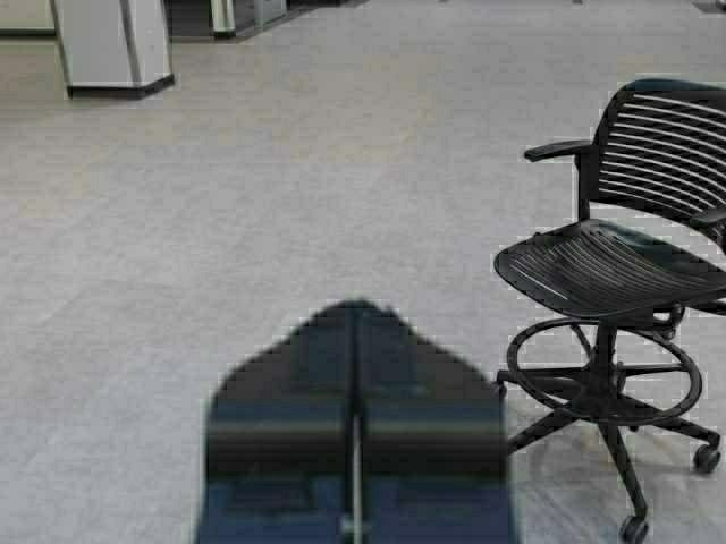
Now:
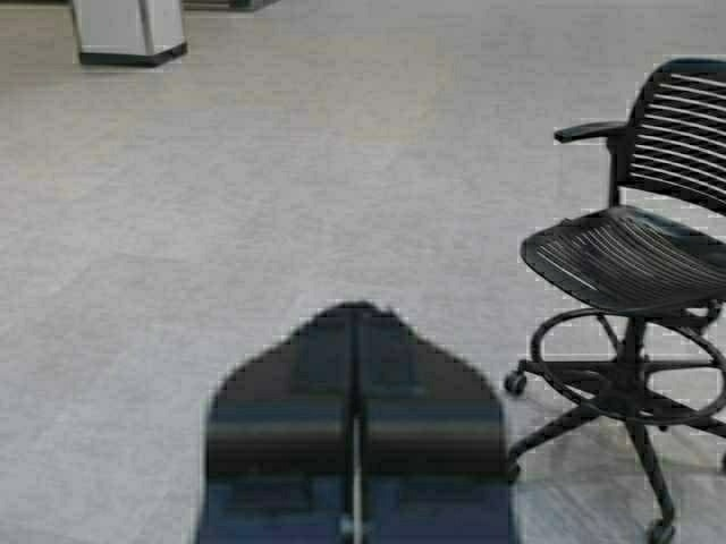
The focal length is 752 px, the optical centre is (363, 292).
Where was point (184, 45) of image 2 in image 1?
[170, 77]
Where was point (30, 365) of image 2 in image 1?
[22, 390]
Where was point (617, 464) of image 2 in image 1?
[592, 465]
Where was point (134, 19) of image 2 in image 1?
[121, 54]
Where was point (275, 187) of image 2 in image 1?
[261, 212]
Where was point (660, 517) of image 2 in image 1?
[633, 515]
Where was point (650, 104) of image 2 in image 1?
[614, 123]
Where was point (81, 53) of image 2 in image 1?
[69, 88]
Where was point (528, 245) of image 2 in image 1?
[500, 257]
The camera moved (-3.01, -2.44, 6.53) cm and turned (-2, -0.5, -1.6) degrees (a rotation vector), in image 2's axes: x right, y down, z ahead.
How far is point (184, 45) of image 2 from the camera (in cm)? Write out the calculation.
In image 1: (170, 77)
Lens distortion: small
Corrected for the turn = (170, 77) rotated by (2, 0.5, 1.6) degrees = (181, 44)
Parallax in x = 181 - 184 = -3 px, too small to triangulate
Depth: about 584.8 cm
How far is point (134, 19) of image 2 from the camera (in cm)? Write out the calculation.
In image 1: (121, 54)
Lens distortion: small
Corrected for the turn = (121, 54) rotated by (2, 0.5, 1.6) degrees = (133, 19)
Parallax in x = 133 - 134 = -1 px, too small to triangulate
Depth: about 531.7 cm
